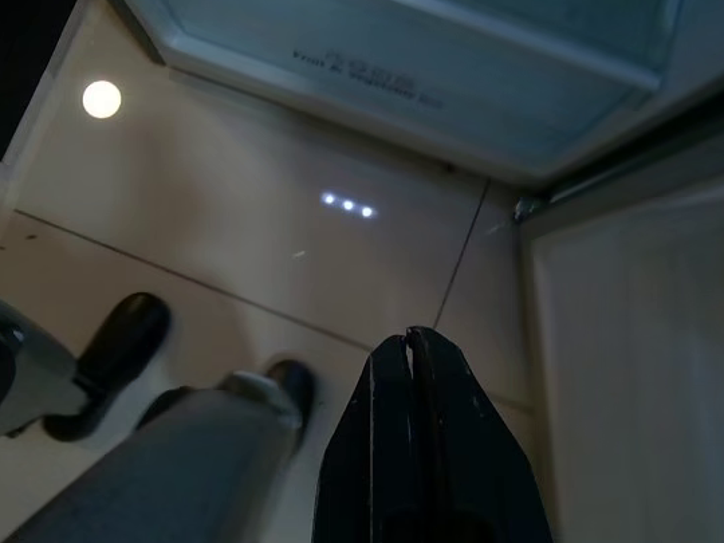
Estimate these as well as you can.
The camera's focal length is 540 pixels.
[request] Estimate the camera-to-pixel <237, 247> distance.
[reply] 67.6 centimetres.
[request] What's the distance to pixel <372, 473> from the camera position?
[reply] 6.9 centimetres.
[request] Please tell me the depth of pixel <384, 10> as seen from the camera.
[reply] 42.9 centimetres.
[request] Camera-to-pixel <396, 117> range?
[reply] 61.2 centimetres.
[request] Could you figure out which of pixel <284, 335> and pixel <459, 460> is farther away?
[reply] Pixel <284, 335>.
